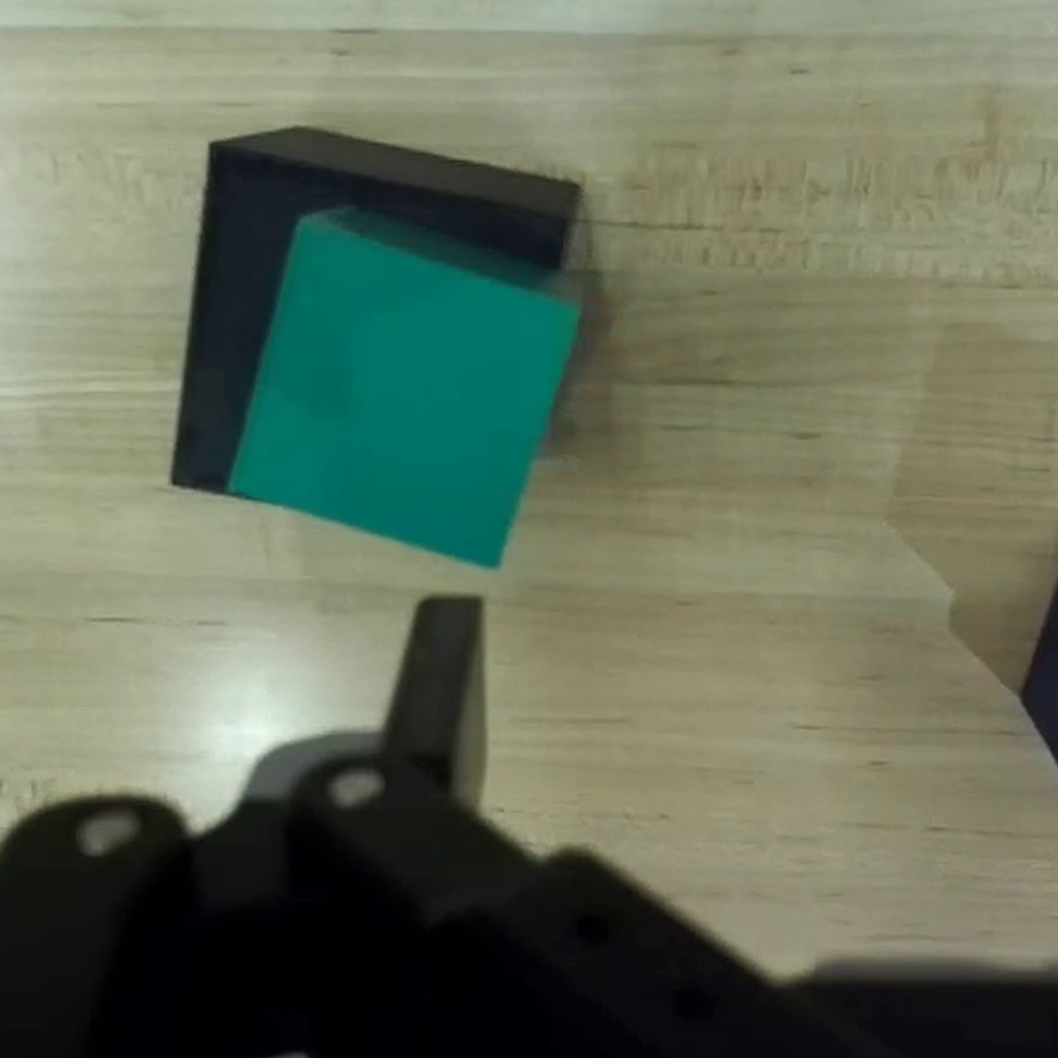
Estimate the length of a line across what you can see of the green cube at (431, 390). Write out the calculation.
True size ≈ 4.4 cm
Endpoints: (269, 343), (547, 424)
Size in the image = √((547 − 269)² + (424 − 343)²) = 290 px
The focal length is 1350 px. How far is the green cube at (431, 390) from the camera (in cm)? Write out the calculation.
Depth = focal length × true size / size in the image = 1350 × 4.4 / 290 = 20.5 cm
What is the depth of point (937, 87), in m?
0.298
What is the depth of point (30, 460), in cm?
33.5
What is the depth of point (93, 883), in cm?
9.9
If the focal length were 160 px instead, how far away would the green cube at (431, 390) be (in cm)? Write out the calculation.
Depth = focal length × true size / size in the image = 160 × 4.4 / 290 = 2.4 cm
